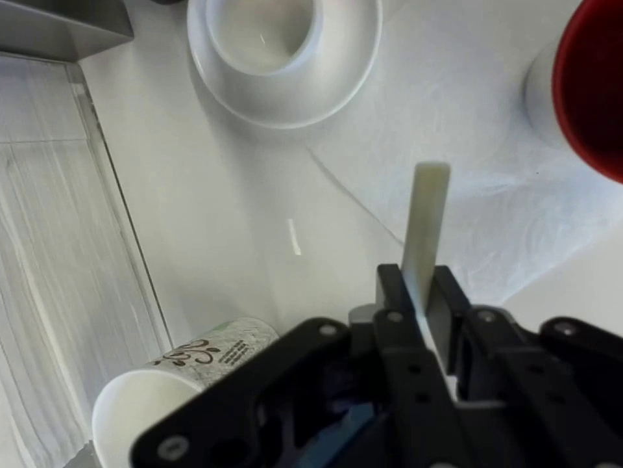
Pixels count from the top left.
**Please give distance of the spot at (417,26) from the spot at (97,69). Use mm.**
I get 227 mm.

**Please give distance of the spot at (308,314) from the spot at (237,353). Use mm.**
I get 70 mm.

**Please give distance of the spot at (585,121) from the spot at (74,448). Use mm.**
I get 356 mm.

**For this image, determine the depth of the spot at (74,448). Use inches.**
Depth: 11.7 in.

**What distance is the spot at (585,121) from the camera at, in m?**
Maybe 0.256 m.

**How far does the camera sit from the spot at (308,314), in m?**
Its depth is about 0.349 m.

